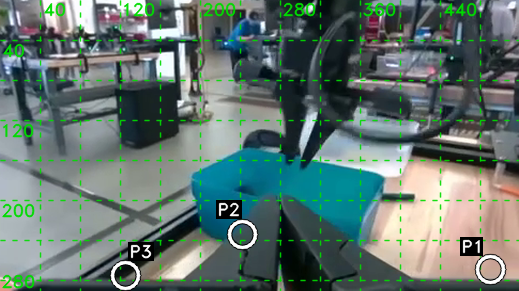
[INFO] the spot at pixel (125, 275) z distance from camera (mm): 313
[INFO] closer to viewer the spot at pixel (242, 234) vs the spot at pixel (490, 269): spot at pixel (242, 234)
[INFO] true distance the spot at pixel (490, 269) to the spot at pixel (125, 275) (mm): 347
